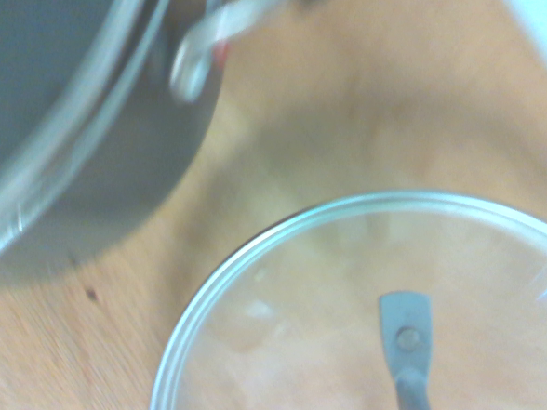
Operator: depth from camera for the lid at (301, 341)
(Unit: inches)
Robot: 7.9 in
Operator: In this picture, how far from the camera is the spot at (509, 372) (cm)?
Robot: 19.5 cm
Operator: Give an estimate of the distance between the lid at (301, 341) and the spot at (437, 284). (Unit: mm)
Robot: 52 mm
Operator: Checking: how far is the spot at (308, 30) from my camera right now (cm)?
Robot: 20.3 cm
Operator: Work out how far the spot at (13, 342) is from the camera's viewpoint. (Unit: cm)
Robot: 20.4 cm
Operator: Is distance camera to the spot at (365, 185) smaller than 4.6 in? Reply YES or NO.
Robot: NO
